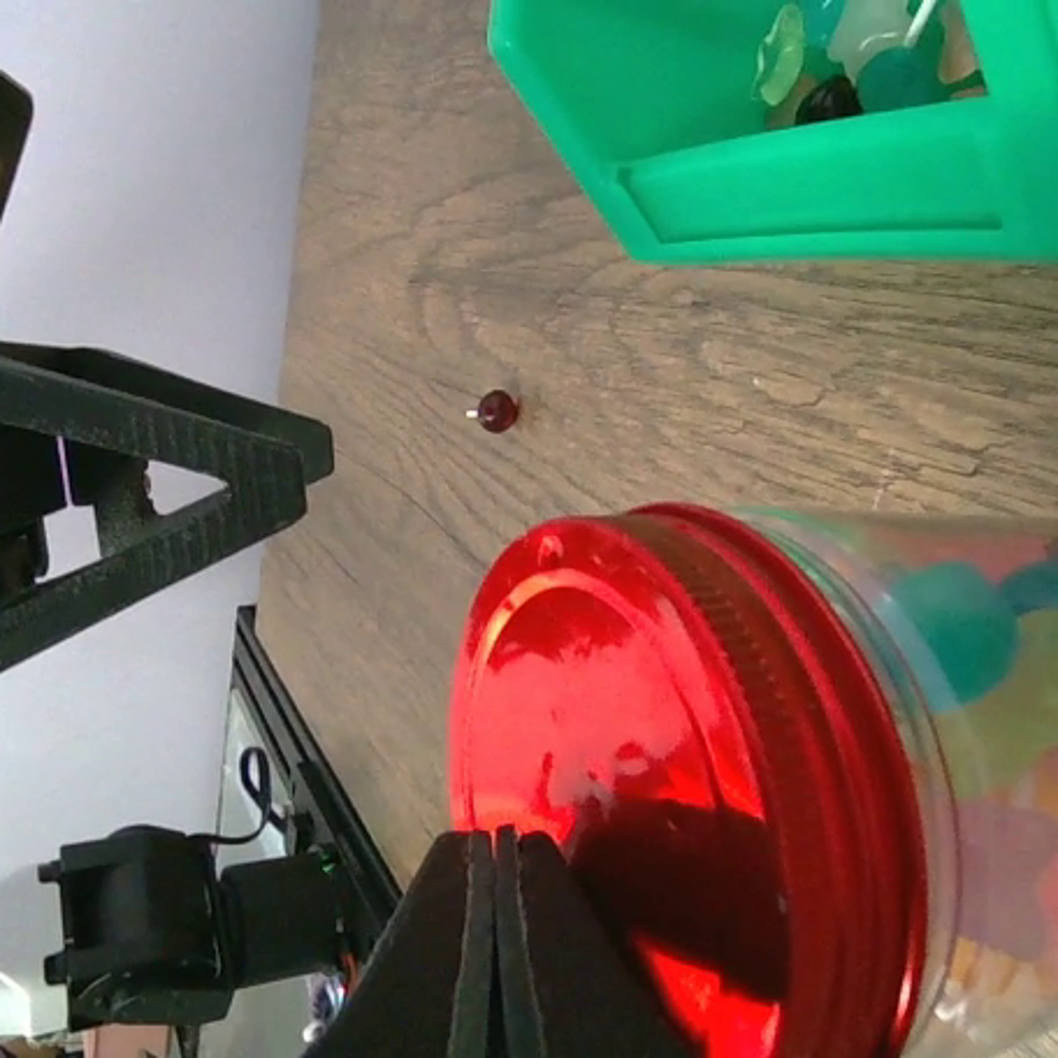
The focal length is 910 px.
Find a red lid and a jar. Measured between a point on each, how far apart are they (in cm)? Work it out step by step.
Red lid: pixel (671, 708), depth ≈ 7.9 cm
Jar: pixel (871, 776), depth ≈ 7.3 cm
Gap across the image ≈ 1.6 cm
Depth gap = 7.9 − 7.3 = 0.6 cm
Distance = √(gap across the image² + depth gap²) = √(1.6² + 0.6²) = 1.7 cm
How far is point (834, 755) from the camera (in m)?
0.073
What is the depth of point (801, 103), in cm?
20.4
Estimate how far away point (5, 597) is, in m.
0.171
